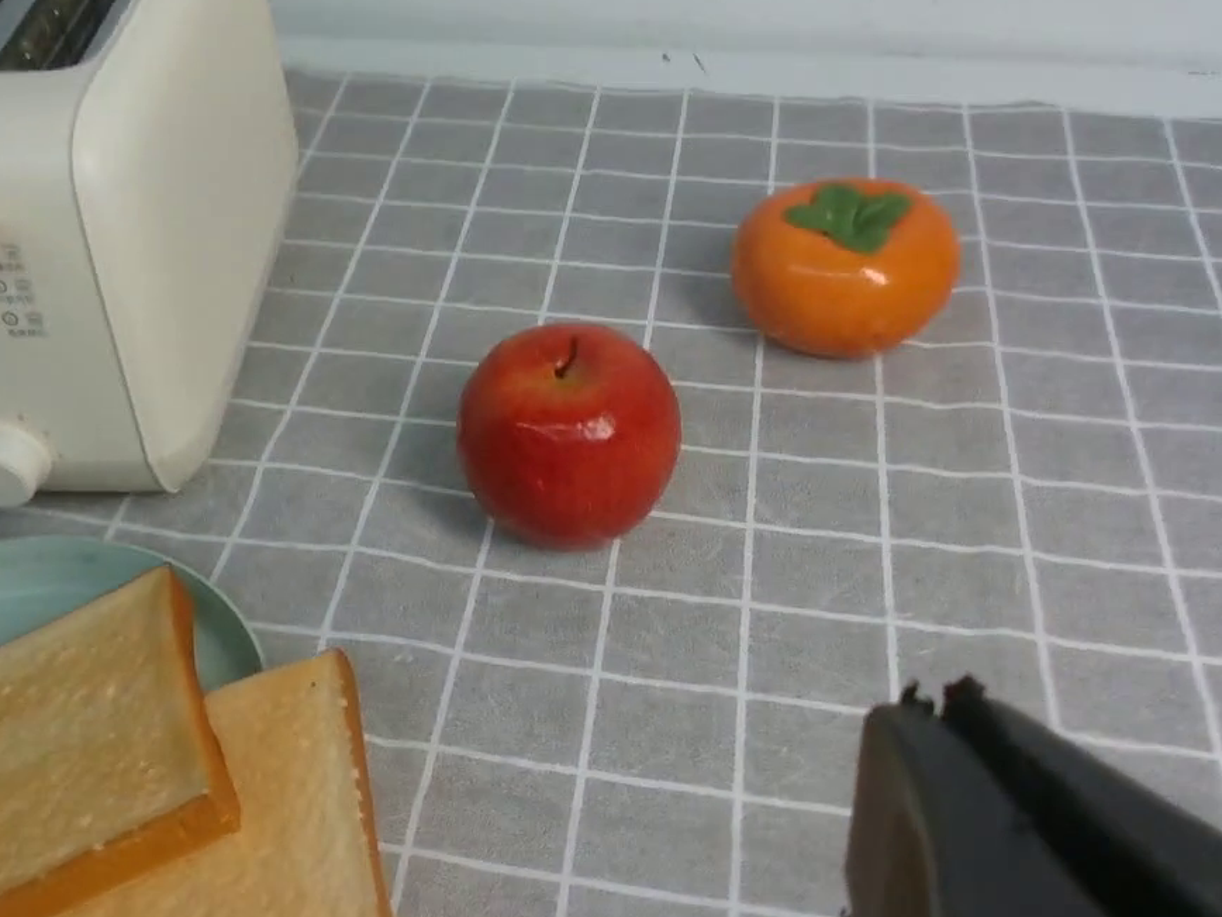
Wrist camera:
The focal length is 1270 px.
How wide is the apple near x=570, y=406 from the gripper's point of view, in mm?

roughly 79 millimeters

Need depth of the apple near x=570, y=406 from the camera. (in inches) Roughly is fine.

17 inches, roughly.

